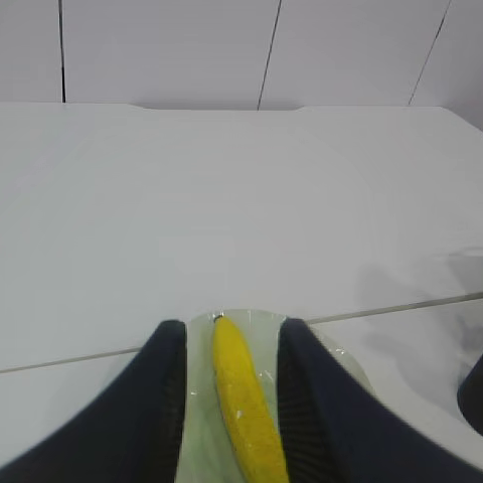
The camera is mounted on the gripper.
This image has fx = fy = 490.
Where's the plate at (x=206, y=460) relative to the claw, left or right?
left
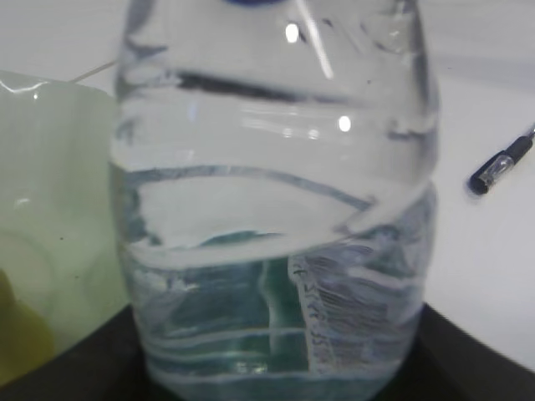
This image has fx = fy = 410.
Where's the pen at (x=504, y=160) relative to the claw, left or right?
right
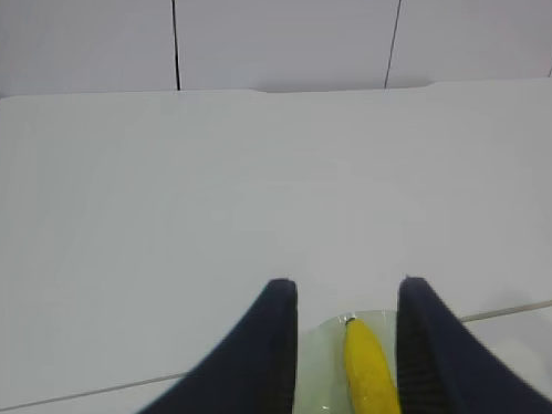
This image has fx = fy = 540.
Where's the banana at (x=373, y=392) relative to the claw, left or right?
right
